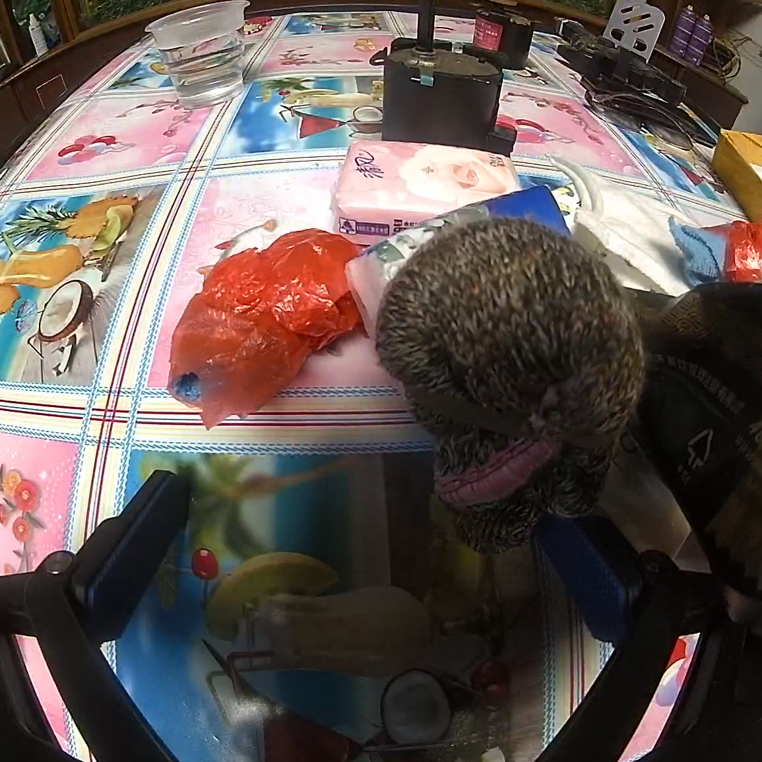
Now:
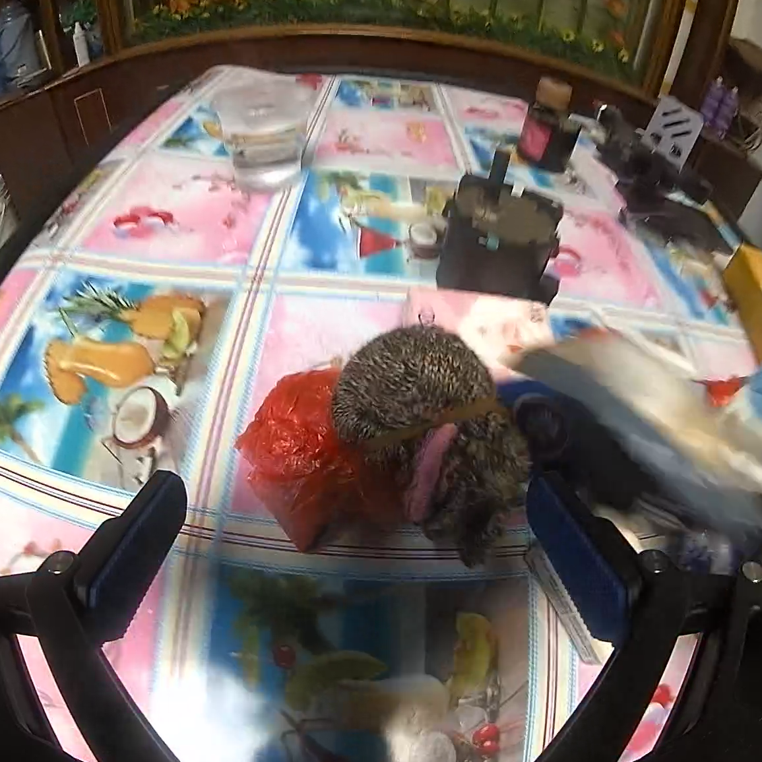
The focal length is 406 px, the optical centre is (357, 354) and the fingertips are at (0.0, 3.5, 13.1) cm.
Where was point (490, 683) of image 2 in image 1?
[486, 598]
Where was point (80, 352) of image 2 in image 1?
[16, 265]
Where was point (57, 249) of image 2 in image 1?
[5, 186]
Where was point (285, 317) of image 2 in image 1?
[219, 194]
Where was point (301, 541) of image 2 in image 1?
[223, 411]
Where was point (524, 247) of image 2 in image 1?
[461, 79]
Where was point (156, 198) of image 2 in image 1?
[101, 127]
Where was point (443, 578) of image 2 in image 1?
[402, 448]
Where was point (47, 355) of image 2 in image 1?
out of view
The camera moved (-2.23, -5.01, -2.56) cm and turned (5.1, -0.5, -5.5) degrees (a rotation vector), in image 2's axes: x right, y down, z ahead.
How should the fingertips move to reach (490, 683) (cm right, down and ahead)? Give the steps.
Match in image 1: (486, 598)
Lens distortion: too large to triangulate
Depth ≈ 11.6 cm
Right of the camera ≈ 5.3 cm
Down from the camera ≈ 13.1 cm
From the fingertips = (right, down, depth) - fingertips = (5.3, 13.1, 11.6) - (0.0, 3.5, 13.1) = (5.3, 9.6, -1.5) cm
Between the fingers? no
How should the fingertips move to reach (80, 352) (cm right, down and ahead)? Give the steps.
Match in image 1: (16, 265)
Lens distortion: too large to triangulate
Depth ≈ 18.9 cm
Right of the camera ≈ -15.5 cm
Down from the camera ≈ -0.1 cm
From the fingertips = (right, down, depth) - fingertips = (-15.5, -0.1, 18.9) - (0.0, 3.5, 13.1) = (-15.5, -3.6, 5.8) cm
Between the fingers? no
